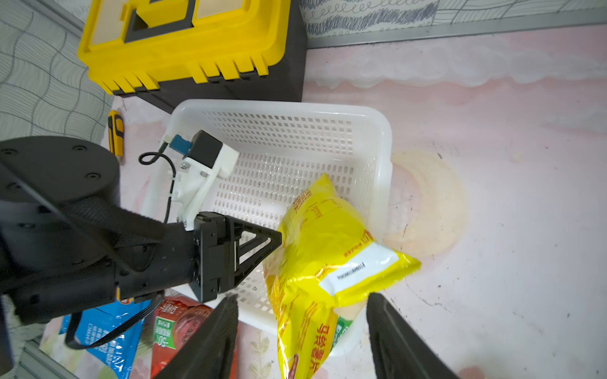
> For someone facing the lens head-on, which arm, right or left, could reach the toolbox at (167, 51) without crossing their body?
Right
> Would someone who claims the toolbox at (167, 51) lies left of the image centre be mistaken?
No
